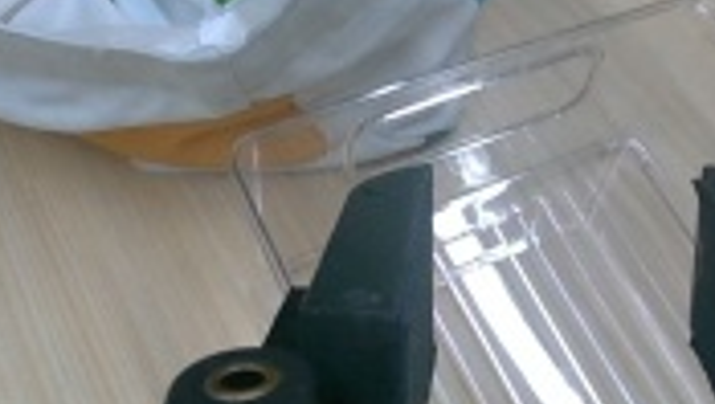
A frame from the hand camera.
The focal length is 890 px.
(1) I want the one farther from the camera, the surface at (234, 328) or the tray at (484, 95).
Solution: The tray at (484, 95)
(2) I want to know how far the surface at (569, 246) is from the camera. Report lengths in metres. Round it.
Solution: 0.31 m
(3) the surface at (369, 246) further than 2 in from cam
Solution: Yes
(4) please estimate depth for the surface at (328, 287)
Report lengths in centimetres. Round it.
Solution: 8 cm
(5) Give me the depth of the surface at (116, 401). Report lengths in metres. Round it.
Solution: 0.27 m
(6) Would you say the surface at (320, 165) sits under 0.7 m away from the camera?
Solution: Yes
